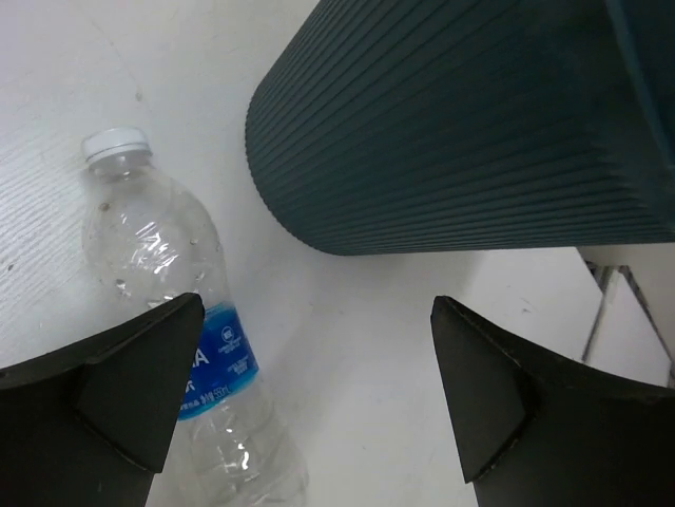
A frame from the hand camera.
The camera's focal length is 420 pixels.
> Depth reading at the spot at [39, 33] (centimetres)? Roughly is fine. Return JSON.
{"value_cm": 23}
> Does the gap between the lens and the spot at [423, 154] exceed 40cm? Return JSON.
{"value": false}
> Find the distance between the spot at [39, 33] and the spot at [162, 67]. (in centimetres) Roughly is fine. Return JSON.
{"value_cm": 7}
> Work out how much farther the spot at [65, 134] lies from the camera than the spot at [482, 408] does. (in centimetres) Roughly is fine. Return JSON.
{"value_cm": 13}
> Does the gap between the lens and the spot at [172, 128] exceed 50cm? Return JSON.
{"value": false}
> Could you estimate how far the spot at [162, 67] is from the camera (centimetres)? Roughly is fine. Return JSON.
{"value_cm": 27}
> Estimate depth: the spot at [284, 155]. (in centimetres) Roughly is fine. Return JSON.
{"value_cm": 25}
